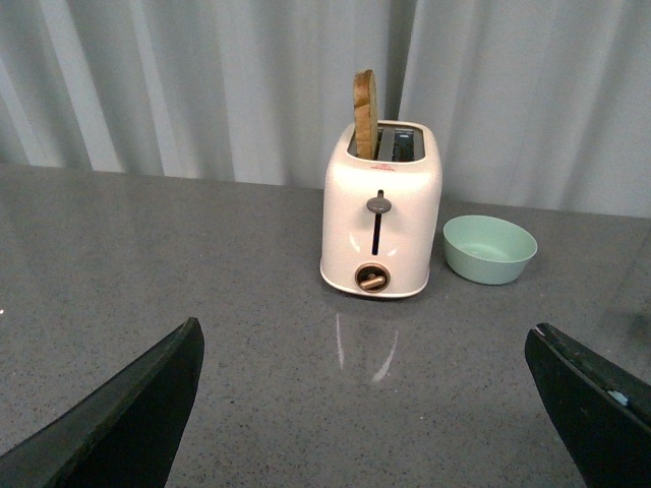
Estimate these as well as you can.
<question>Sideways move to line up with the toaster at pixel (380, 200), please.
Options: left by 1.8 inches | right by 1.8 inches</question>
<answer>right by 1.8 inches</answer>
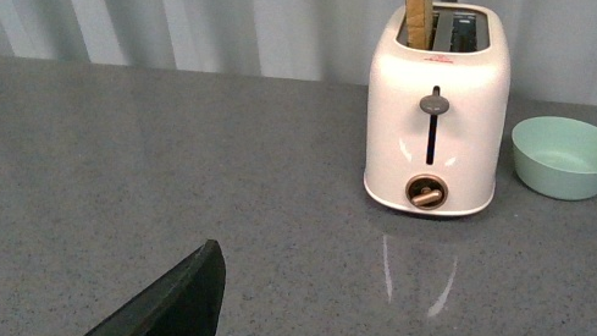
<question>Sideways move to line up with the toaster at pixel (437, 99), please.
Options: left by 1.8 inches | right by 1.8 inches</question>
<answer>right by 1.8 inches</answer>
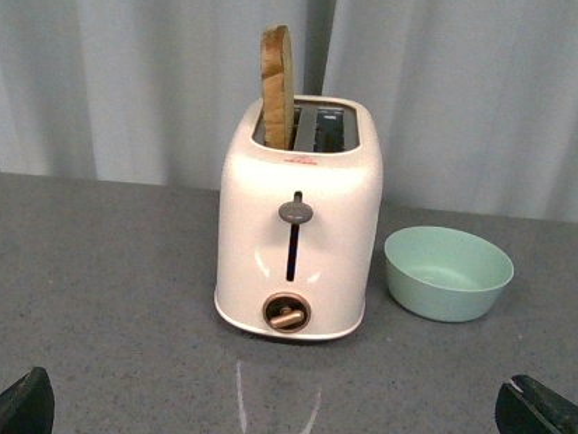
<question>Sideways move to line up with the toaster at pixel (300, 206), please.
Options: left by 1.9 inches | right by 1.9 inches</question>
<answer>right by 1.9 inches</answer>
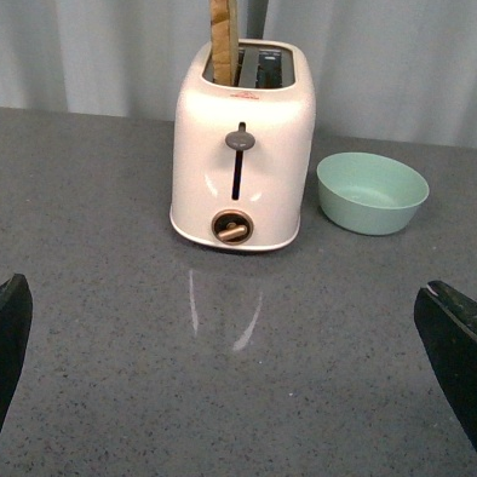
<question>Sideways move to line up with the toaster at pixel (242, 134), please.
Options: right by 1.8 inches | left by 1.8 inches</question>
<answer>right by 1.8 inches</answer>
